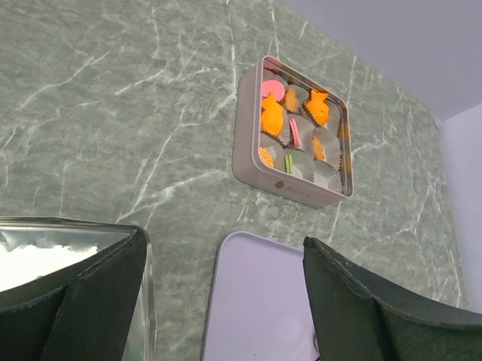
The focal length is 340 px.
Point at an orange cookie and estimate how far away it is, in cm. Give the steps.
Position in the image: (316, 106)
Edges: (316, 92), (316, 123)
Span in pixels = 123 − 92 = 31 px
Real span ≈ 5.0 cm
Depth = focal length × real span ÷ span in pixels = 340 × 5.0 ÷ 31 = 54.8 cm
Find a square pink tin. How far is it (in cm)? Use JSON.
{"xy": [252, 171], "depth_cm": 43.3}
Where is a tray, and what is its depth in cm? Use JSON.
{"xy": [259, 350], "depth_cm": 39.9}
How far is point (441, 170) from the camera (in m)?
0.829
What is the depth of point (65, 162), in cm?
33.6
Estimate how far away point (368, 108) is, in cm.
70.9
